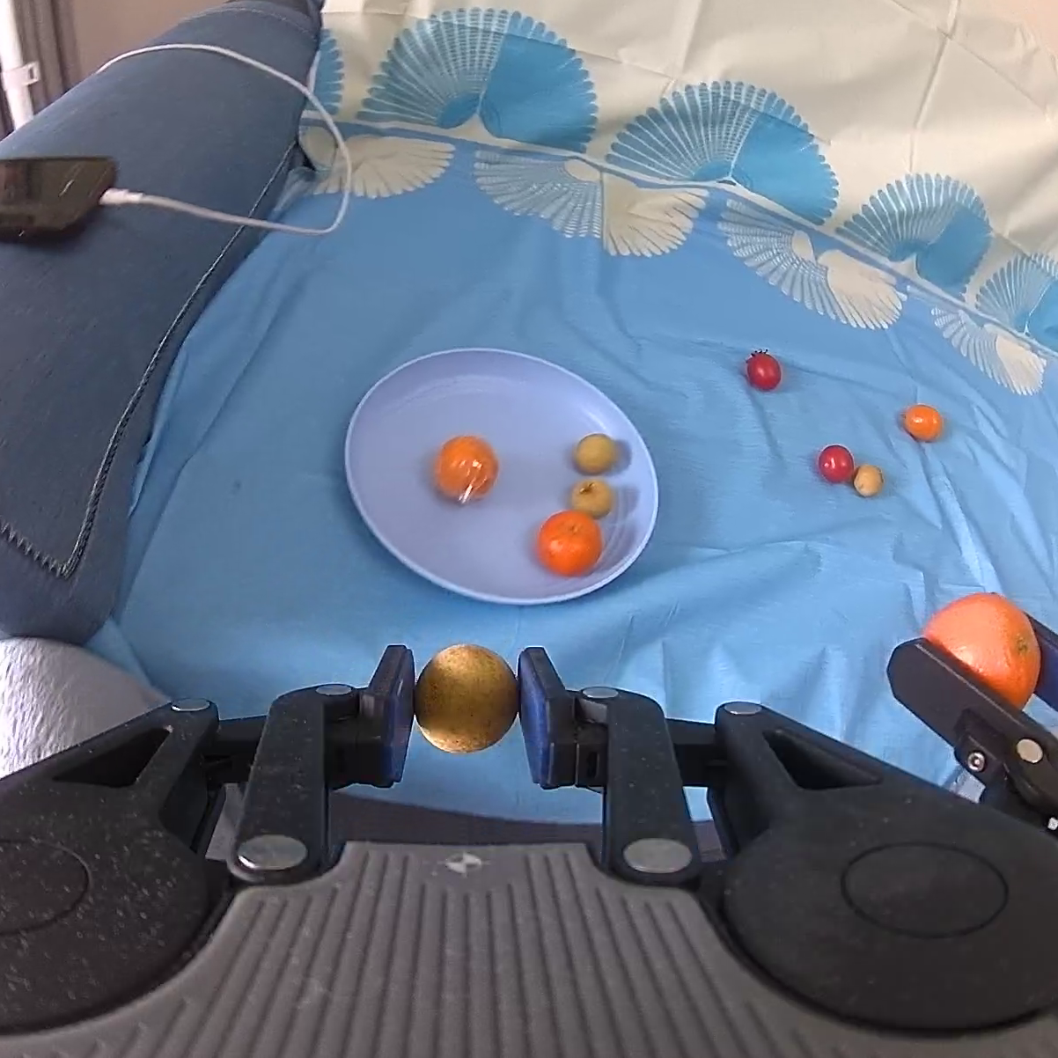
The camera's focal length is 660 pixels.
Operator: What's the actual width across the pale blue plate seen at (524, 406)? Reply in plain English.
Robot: 20 centimeters, roughly.
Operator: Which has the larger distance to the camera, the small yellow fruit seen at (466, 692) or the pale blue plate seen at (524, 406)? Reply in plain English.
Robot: I think the pale blue plate.
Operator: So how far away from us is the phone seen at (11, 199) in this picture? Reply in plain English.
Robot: 27 centimeters or so.
